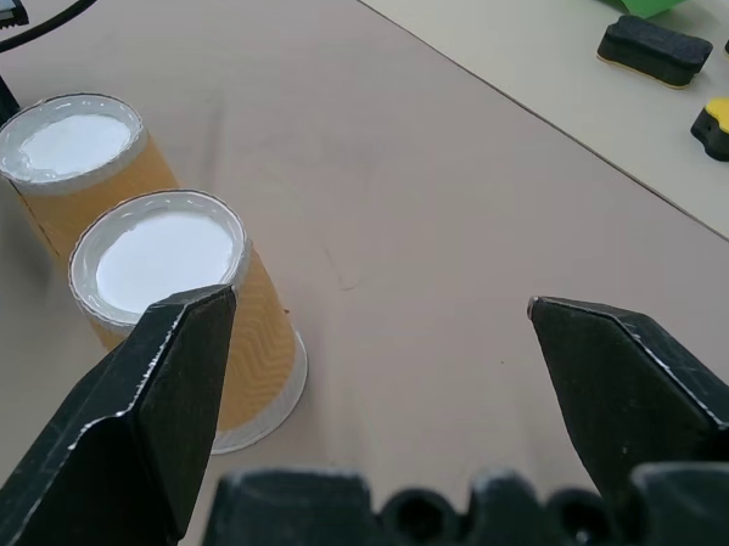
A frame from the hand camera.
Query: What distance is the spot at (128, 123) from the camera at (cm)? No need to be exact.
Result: 18 centimeters
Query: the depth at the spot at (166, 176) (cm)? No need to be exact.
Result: 20 centimeters
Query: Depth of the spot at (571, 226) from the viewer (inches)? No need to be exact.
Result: 10 inches
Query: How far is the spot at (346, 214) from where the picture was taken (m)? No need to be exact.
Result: 0.27 meters
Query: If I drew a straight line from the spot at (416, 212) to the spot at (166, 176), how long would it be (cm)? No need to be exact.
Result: 13 centimeters
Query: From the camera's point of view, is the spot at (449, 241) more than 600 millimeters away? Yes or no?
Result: no
